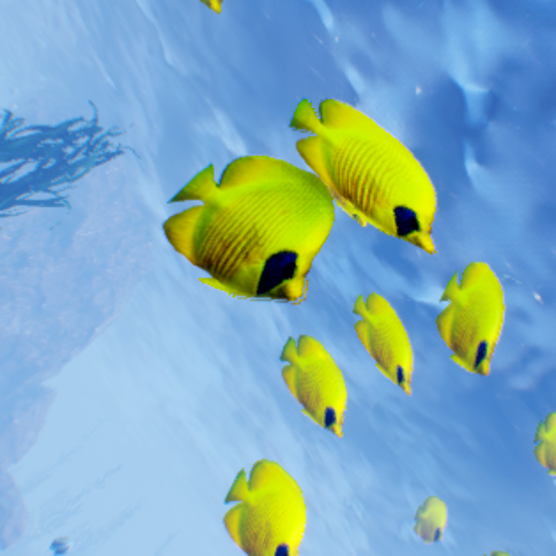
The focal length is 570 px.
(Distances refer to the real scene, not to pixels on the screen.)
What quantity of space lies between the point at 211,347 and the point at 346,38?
2067cm

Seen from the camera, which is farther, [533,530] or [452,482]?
[452,482]

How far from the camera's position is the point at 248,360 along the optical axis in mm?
26208

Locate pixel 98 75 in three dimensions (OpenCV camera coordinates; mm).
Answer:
(-6996, -8140, 23101)

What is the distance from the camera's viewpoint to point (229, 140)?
57.2ft

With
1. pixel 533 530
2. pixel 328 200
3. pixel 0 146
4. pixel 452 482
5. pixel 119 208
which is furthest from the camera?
pixel 119 208

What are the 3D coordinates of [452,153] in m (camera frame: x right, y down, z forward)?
(3.46, -2.47, 10.68)

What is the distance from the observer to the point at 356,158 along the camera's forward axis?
5.77 feet

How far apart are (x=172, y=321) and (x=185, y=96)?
55.7ft

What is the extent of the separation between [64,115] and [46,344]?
378 inches

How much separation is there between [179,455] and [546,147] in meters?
50.0

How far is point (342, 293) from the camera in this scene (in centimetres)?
1671

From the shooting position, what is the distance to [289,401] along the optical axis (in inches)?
975

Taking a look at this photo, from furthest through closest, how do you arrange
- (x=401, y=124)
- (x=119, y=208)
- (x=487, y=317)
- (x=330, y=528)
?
(x=330, y=528)
(x=119, y=208)
(x=401, y=124)
(x=487, y=317)

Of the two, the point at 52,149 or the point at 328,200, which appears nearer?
the point at 328,200

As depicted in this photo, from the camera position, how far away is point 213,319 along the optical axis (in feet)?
89.2

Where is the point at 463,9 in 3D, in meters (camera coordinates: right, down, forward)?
(3.12, -4.51, 8.92)

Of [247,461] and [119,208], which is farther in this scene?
[247,461]

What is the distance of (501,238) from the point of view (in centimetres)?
1076

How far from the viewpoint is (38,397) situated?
26.5 m

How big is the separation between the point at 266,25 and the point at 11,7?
19613mm

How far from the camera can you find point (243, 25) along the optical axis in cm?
1394

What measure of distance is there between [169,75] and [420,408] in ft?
42.7
